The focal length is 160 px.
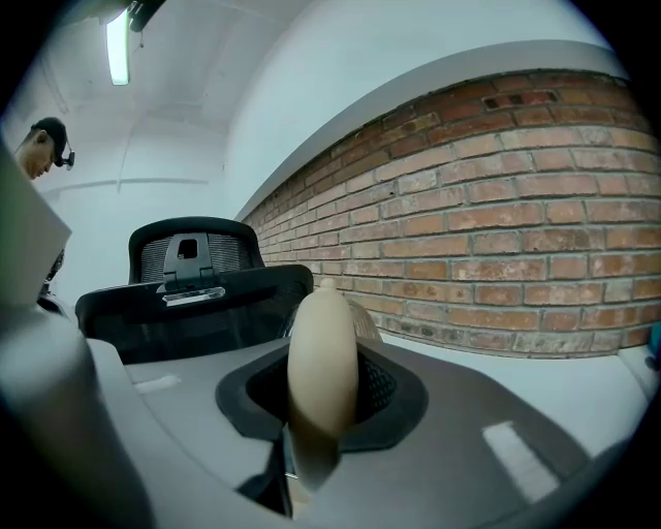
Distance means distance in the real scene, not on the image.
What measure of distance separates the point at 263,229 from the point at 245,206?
23.2cm

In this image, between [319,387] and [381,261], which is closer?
[319,387]

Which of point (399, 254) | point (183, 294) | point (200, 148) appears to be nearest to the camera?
point (183, 294)

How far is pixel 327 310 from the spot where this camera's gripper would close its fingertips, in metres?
0.028

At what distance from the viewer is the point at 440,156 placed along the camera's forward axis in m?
0.314

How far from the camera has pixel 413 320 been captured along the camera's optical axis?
0.407 m

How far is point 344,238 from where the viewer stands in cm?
58.2

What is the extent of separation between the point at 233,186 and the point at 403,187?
5.192 ft

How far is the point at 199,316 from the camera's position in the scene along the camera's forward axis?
0.740 ft

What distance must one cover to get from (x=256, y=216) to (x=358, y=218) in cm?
107.0

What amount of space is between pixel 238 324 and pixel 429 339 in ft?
1.609

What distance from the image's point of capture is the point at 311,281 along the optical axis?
39.4cm

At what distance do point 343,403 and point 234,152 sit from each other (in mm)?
2080

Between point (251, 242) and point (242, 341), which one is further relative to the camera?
point (251, 242)

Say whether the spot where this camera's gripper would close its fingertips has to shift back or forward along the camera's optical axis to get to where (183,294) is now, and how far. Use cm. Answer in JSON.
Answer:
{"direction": "forward", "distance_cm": 6.1}

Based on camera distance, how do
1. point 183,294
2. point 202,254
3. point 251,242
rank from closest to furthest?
point 183,294 < point 202,254 < point 251,242

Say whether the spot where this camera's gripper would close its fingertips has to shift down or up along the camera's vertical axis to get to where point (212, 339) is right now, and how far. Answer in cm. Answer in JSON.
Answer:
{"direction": "down", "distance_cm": 10.7}

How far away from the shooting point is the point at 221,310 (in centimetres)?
25.3

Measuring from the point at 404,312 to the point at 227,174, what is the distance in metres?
2.309

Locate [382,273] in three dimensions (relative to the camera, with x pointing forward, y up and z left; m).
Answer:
(0.477, -0.048, -0.172)

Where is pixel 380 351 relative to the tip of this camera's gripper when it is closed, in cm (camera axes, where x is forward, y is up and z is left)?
(-2.9, 0.1, -3.6)

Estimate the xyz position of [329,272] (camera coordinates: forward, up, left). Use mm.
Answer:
(652, -60, -8)

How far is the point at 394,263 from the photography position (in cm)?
44.7

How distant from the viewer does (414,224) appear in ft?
1.285

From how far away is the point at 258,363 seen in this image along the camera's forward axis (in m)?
0.063

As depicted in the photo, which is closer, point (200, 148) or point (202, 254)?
point (202, 254)

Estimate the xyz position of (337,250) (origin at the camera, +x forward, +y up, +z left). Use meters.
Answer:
(0.615, 0.029, -0.036)
